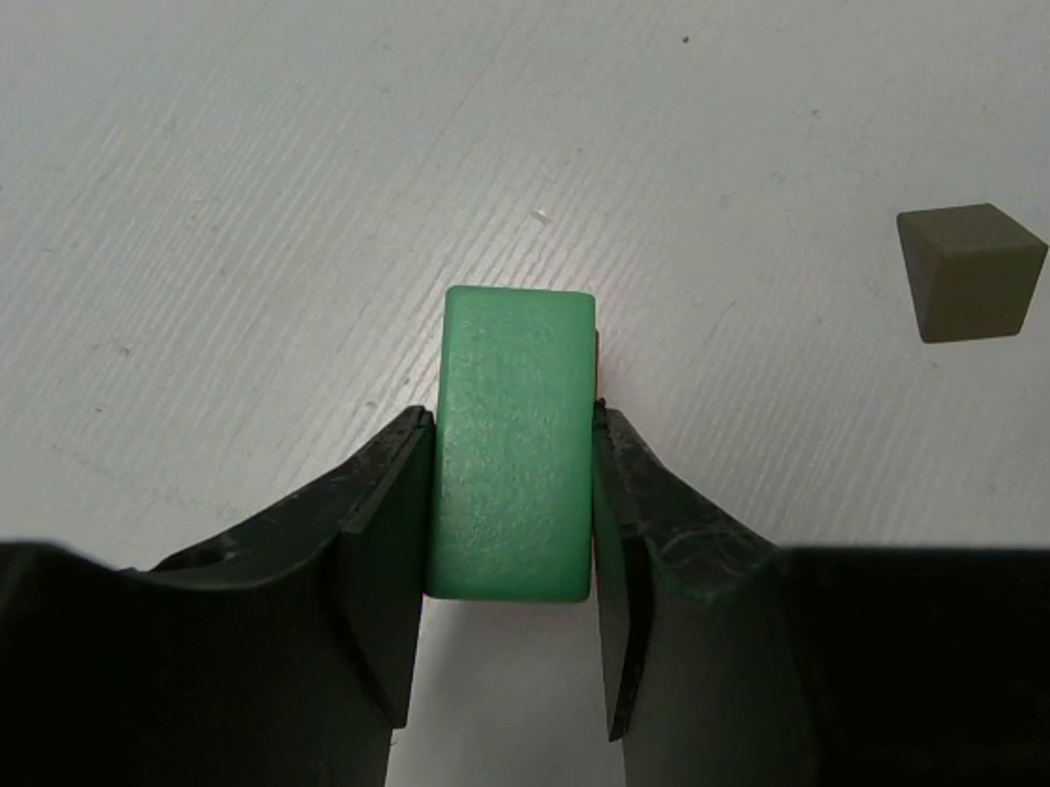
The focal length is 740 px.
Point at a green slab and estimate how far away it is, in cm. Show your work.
Location: (509, 528)
Edge pixels: (507, 600), (520, 289)
Size in the image = √((520 - 507)² + (600 - 289)²) = 311 px
Real size ≈ 5.8 cm
Distance = focal length · real size / size in the image = 740 · 5.8 / 311 = 13.8 cm
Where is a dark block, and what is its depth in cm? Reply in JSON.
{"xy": [973, 262], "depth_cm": 19.5}
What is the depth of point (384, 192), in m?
0.220
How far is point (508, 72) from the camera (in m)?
0.228
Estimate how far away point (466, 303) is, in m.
0.144
